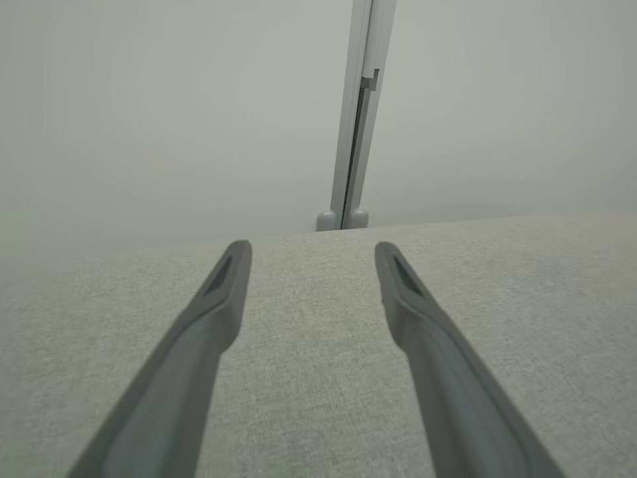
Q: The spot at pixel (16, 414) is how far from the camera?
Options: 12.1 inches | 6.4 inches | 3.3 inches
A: 6.4 inches
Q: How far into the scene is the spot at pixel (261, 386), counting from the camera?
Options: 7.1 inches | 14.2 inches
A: 7.1 inches
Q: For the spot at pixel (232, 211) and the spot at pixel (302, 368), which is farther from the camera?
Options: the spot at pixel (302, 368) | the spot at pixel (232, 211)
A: the spot at pixel (232, 211)
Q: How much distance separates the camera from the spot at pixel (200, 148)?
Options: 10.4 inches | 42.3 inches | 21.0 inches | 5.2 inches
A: 21.0 inches
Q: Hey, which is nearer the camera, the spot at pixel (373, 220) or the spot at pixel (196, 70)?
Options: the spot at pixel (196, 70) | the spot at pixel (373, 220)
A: the spot at pixel (196, 70)
